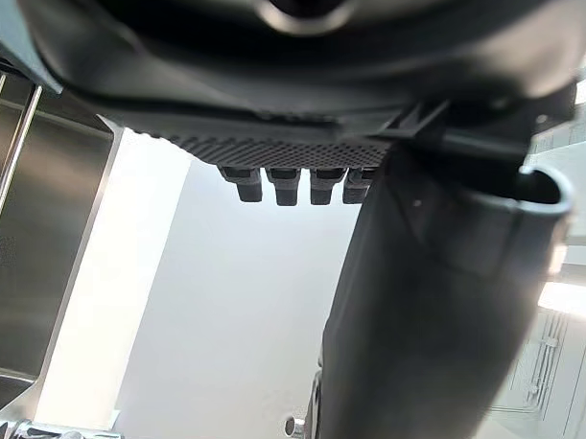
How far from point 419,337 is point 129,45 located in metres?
0.067

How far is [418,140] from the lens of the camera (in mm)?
53

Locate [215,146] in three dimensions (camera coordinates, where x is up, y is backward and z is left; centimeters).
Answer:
(1.8, -7.5, 2.0)

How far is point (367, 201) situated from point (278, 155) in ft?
0.096

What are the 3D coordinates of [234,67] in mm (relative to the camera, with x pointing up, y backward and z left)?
(23, -45, 9)

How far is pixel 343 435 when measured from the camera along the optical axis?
0.067m

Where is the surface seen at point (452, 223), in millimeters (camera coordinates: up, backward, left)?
(-1, -45, -26)

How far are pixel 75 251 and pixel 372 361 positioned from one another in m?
0.484

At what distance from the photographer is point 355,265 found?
6.3 cm

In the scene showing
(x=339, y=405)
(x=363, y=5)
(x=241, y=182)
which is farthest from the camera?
(x=241, y=182)

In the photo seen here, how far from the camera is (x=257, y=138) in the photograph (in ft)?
0.207

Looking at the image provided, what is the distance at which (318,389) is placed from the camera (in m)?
0.078

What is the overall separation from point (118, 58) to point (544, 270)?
0.245 ft

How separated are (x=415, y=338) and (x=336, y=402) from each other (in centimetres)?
2.9

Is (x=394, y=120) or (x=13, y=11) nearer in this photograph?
(x=394, y=120)

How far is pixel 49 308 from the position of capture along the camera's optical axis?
399mm

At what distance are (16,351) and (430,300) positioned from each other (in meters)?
0.540

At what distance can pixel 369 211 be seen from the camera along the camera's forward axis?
60mm

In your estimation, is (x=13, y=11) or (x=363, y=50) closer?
(x=363, y=50)

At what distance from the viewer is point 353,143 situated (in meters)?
0.063

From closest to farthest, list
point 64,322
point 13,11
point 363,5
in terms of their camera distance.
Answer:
1. point 363,5
2. point 13,11
3. point 64,322

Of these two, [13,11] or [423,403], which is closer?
[423,403]

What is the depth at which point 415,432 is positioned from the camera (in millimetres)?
56
